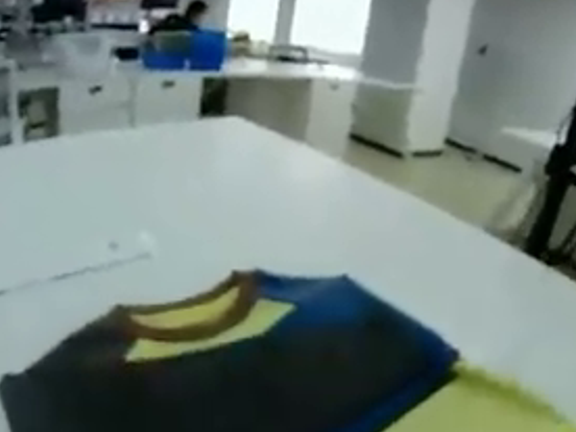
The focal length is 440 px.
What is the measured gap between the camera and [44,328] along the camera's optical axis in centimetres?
32.3

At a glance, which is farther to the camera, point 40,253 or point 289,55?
point 289,55

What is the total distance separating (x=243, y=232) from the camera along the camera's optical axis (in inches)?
20.28

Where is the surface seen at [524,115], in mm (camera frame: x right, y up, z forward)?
(2385, 1126, 4046)

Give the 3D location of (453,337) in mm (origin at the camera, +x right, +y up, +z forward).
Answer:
(147, -105, 363)

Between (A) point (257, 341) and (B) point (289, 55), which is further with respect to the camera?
(B) point (289, 55)

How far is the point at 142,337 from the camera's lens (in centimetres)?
32.2

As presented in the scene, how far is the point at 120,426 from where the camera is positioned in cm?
24.0

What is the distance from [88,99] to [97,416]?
2150 mm

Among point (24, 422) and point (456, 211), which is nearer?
point (24, 422)

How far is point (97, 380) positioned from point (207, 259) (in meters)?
0.19

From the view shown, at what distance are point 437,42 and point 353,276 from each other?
397.0 cm

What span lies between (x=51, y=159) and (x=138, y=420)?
63.7 centimetres

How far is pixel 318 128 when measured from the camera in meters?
3.07

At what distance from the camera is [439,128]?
4275mm

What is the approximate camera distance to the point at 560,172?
25.87 inches

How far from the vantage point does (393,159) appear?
3.97 m
